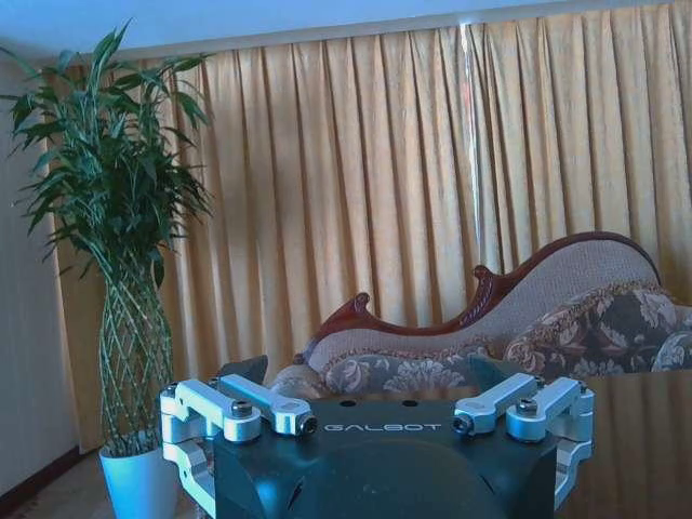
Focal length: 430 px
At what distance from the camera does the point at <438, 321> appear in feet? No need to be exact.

8 feet

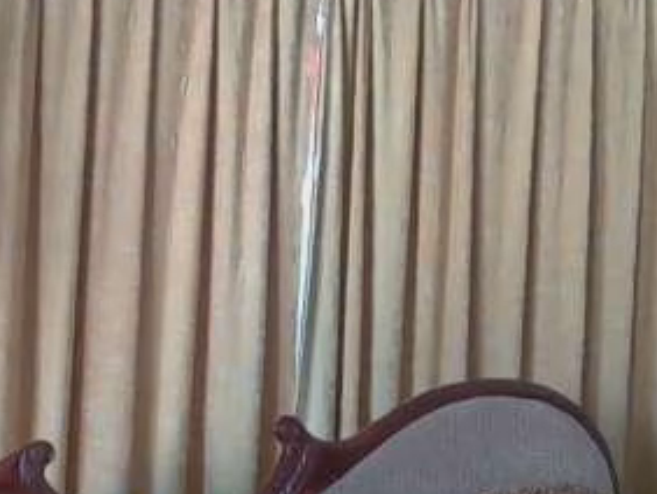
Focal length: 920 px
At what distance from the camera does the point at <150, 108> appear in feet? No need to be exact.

9 feet

